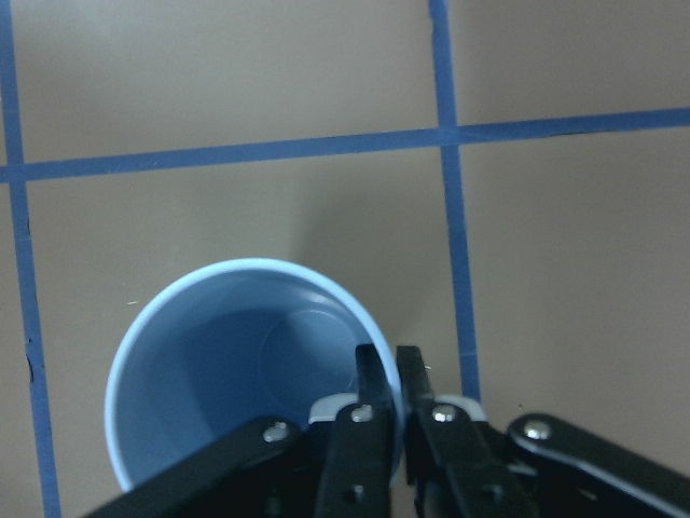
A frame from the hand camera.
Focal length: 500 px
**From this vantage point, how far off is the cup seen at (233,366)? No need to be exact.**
About 0.21m from the camera.

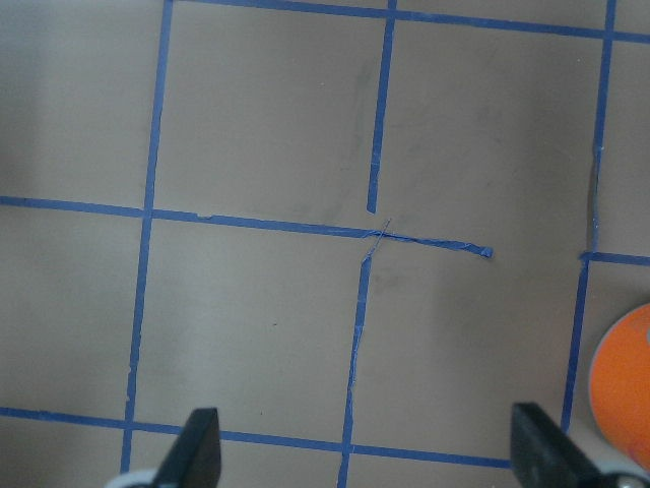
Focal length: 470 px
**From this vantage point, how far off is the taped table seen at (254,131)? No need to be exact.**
About 0.51m from the camera.

